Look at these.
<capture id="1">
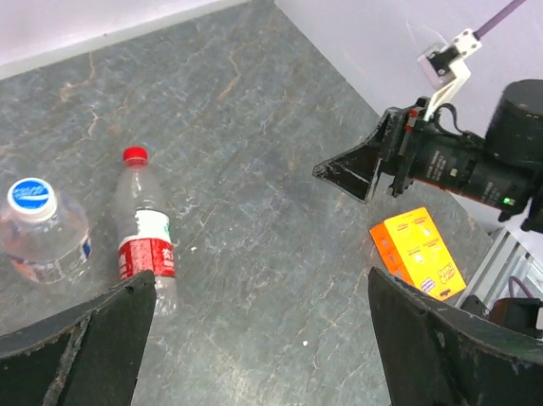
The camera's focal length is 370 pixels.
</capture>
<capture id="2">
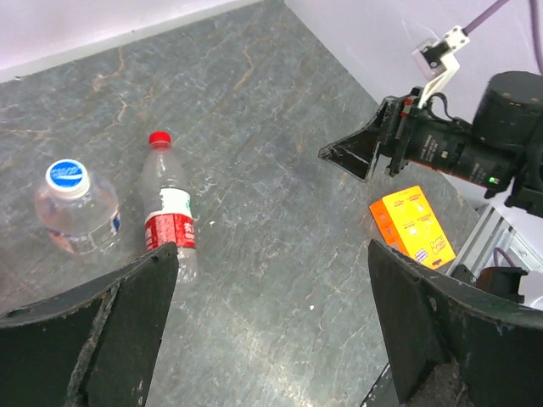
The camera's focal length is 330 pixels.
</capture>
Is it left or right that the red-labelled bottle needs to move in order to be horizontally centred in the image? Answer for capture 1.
right
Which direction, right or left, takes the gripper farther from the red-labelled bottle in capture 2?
right
